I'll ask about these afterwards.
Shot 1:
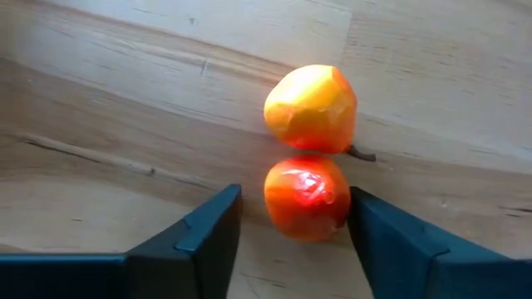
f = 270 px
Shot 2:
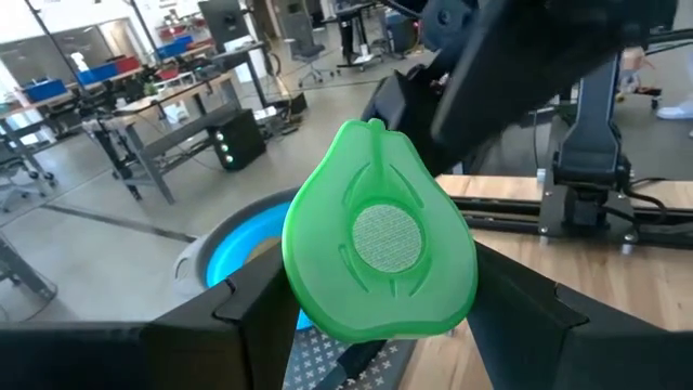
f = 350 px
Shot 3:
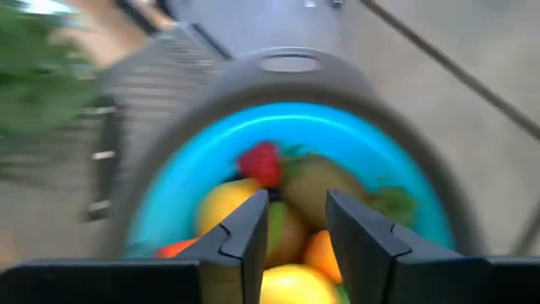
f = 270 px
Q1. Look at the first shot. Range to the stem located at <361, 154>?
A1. About 107 mm

